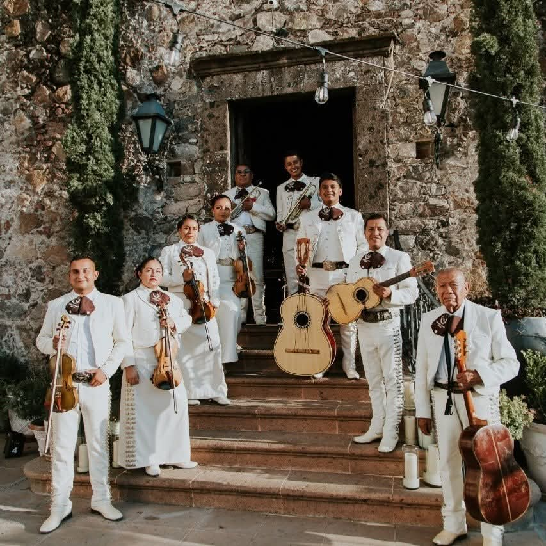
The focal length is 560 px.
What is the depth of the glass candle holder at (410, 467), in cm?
370.1
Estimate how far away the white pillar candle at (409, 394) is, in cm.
438.3
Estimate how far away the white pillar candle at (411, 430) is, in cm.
413.3
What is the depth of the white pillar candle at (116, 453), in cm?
432.0
